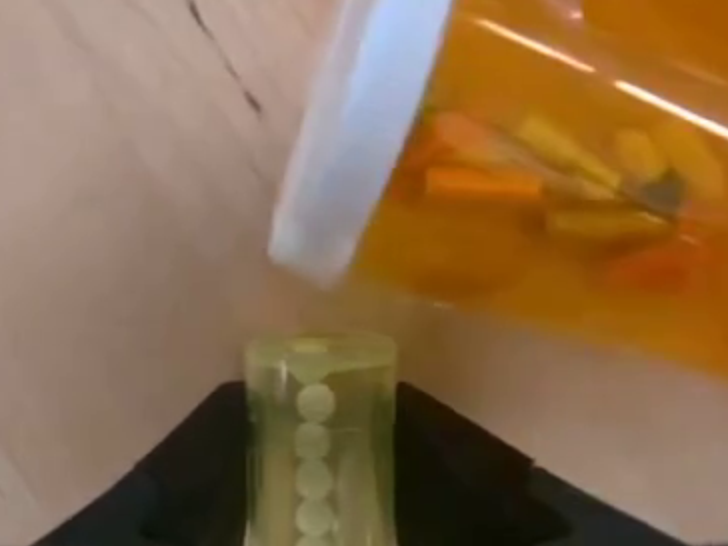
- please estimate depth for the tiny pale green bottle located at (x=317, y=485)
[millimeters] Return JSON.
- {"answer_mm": 97}
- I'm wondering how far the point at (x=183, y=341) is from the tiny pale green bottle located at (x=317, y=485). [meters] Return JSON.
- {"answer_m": 0.030}
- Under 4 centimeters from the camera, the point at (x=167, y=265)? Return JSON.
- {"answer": false}
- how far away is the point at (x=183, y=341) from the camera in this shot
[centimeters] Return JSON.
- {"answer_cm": 9.7}
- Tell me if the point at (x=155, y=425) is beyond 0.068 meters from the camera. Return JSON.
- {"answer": true}
